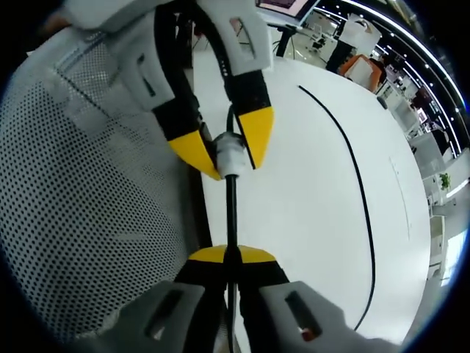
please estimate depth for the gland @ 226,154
9.6 centimeters
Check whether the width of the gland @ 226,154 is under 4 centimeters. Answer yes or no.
yes
